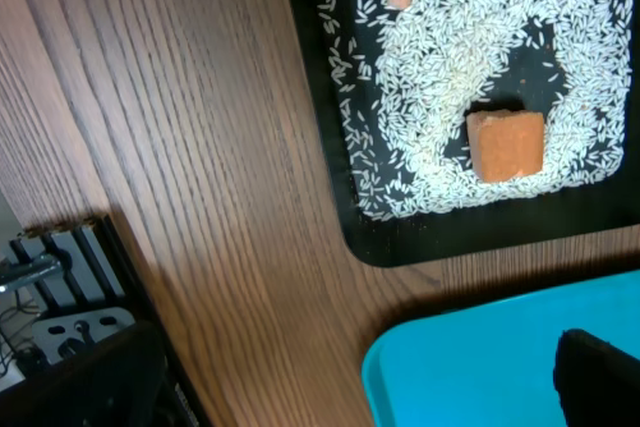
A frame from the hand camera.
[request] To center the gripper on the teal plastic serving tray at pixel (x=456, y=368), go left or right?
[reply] My answer: right.
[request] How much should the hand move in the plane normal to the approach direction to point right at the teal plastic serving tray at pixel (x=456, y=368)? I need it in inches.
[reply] The gripper should go 3.0 inches right and 7.5 inches down.
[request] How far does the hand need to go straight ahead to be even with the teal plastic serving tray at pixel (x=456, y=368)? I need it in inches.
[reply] Around 6.4 inches to go.
